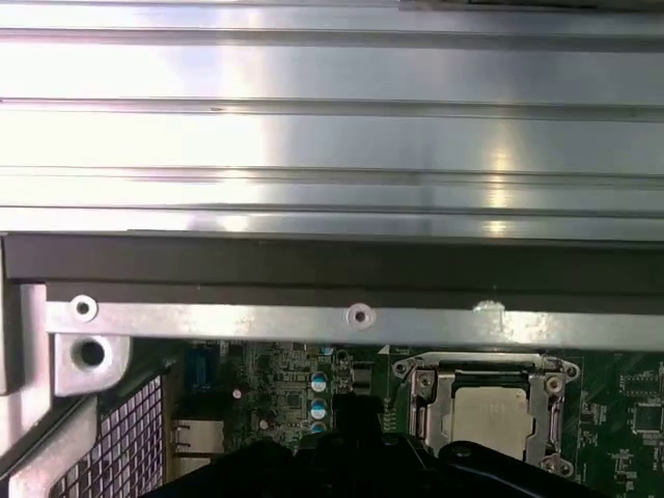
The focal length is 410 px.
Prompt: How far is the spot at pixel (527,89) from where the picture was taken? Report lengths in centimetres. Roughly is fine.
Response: 24 centimetres

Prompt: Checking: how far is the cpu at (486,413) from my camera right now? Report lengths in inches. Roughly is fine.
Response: 9 inches

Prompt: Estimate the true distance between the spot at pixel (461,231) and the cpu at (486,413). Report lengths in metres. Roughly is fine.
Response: 0.10 metres

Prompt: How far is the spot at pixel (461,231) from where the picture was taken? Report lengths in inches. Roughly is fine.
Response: 10 inches

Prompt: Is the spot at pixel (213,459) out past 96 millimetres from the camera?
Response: yep

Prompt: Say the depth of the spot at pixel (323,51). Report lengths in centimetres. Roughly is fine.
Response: 24 centimetres

